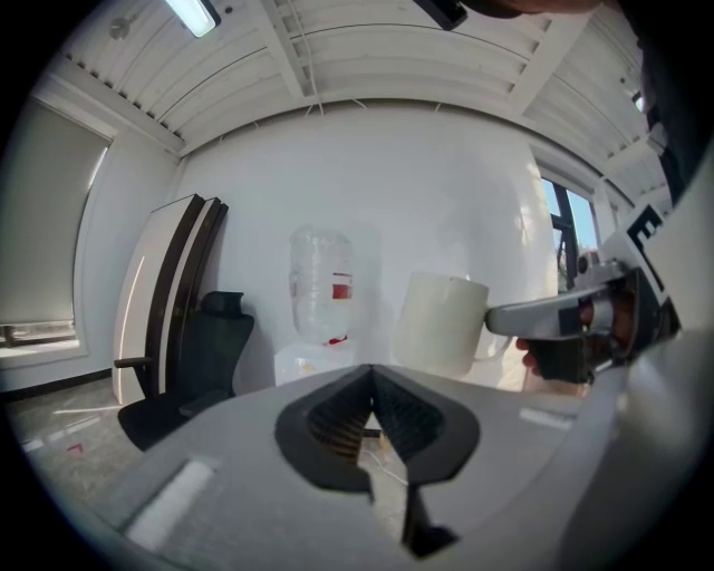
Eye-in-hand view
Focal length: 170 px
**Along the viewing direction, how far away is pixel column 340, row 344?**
about 63.8cm

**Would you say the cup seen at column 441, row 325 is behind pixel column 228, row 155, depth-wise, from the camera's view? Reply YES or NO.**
NO

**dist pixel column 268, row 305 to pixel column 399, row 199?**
about 112.9cm

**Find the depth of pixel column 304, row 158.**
about 110.6cm

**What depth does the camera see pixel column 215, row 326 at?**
about 84.8cm

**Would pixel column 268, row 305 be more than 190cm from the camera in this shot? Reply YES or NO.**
NO

